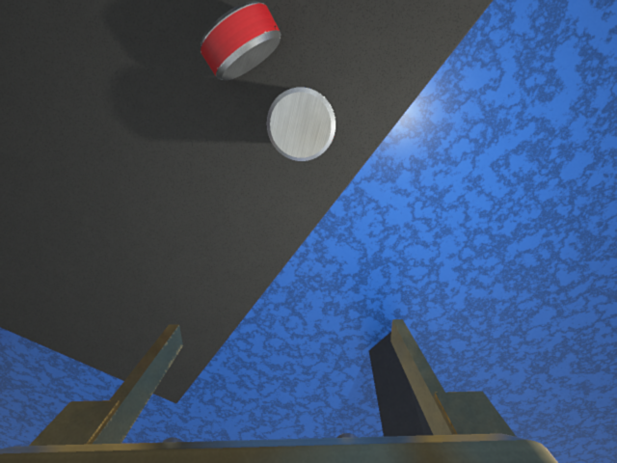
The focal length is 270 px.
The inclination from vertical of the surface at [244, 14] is 59 deg.
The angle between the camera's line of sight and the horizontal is 64 deg.
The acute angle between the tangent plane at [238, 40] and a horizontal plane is 8 deg.
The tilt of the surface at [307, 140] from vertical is 90 deg.
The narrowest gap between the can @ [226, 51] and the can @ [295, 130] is 2.0 inches.
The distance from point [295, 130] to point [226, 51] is 4.2 inches.
